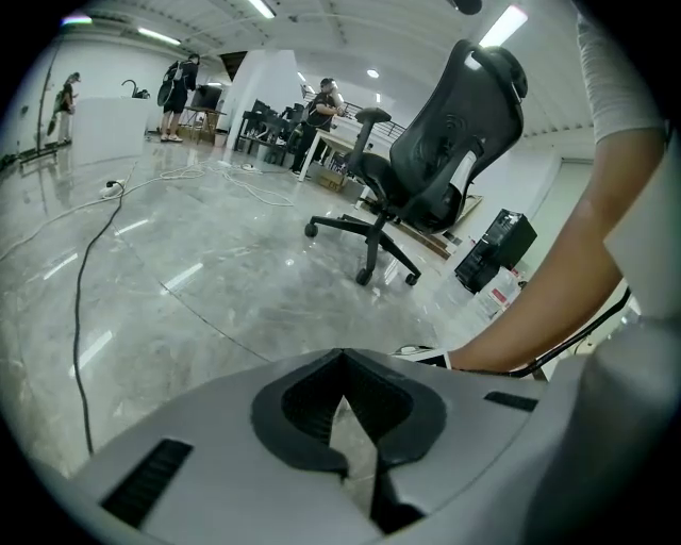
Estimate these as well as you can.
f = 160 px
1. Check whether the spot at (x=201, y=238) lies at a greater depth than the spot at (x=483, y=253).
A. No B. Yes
A.
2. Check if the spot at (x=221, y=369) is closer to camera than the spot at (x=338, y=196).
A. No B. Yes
B.
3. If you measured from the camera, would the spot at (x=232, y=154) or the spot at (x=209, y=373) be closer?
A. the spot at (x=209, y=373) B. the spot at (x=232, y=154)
A.
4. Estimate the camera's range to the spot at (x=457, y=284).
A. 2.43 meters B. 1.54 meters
B.
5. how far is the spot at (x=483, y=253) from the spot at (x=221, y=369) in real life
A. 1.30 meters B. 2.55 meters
B.
